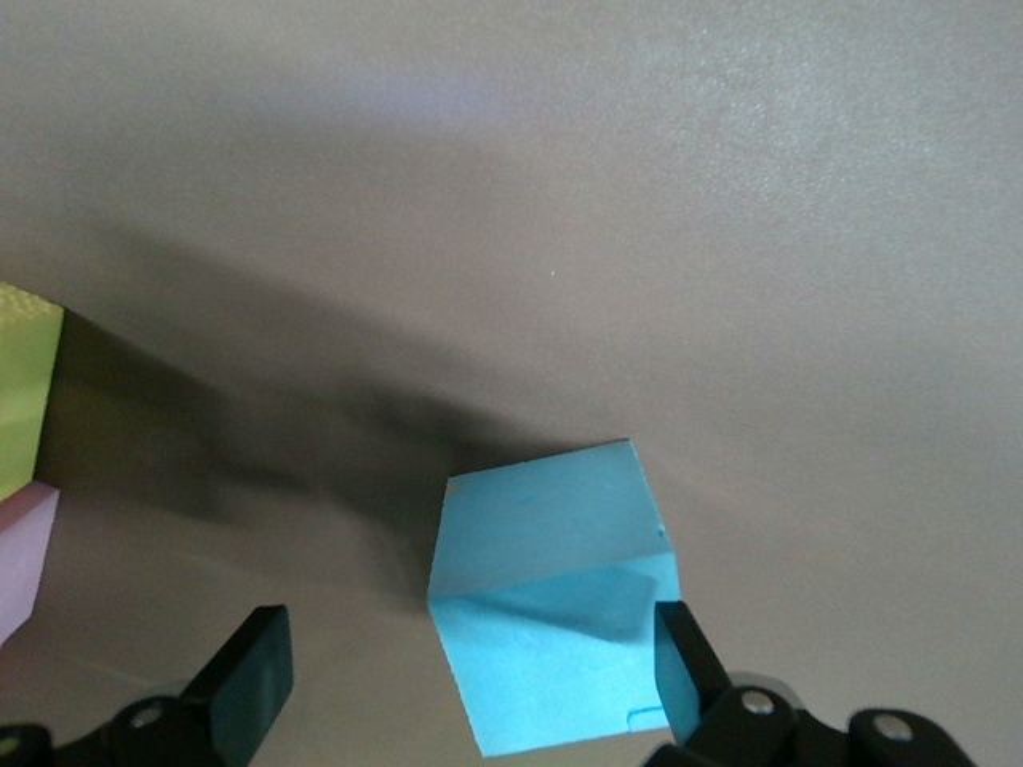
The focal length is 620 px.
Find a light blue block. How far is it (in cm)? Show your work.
Pixel: (552, 558)
Edges: (437, 628), (676, 576)
Size in the image = sqrt((676 - 437)**2 + (628 - 576)**2) = 245 px
True size ~ 5.6 cm
Depth = focal length * true size / size in the image = 620 * 5.6 / 245 = 14.2 cm
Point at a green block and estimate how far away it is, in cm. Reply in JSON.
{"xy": [29, 320], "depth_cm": 16.6}
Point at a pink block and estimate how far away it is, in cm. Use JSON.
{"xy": [26, 512], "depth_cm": 18.6}
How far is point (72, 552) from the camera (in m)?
0.21
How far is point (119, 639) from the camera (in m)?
0.22
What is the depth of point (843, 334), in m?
0.18
